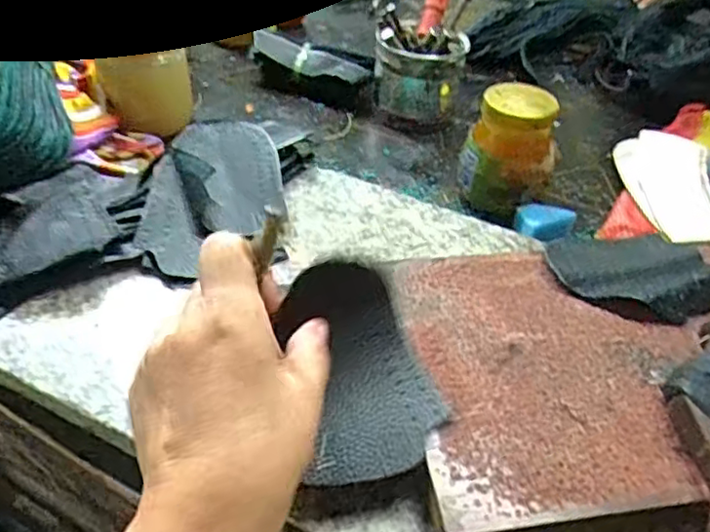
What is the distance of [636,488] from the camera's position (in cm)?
30.2

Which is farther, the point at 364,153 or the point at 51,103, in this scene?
the point at 364,153

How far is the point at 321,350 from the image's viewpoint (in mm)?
288

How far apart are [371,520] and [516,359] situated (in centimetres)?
11.8

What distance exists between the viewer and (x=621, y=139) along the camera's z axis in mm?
612

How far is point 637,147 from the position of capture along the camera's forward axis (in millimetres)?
590

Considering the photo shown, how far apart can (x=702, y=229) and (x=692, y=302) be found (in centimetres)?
13.5

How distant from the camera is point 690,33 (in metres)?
0.73

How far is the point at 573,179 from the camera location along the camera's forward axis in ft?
1.92

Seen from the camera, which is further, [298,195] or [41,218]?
[298,195]

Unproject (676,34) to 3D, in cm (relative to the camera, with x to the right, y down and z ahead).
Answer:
(37.0, -26.7, 74.7)

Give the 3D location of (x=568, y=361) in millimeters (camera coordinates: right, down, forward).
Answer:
(118, 53, 358)

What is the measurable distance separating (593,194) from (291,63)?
0.32 m

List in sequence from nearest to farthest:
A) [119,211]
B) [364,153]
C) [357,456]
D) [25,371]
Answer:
[357,456]
[25,371]
[119,211]
[364,153]

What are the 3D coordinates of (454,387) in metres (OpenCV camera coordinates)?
(0.052, 0.063, 0.337)

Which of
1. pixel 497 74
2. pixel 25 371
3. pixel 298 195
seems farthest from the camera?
pixel 497 74

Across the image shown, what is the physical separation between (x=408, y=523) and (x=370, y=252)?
19.5 centimetres

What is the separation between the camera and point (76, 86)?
561 millimetres

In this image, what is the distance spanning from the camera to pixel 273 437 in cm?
23.5

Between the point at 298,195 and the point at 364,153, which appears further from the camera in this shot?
the point at 364,153

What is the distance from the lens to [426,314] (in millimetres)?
376

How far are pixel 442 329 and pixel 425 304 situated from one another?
0.02 meters

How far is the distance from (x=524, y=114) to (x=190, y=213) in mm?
248
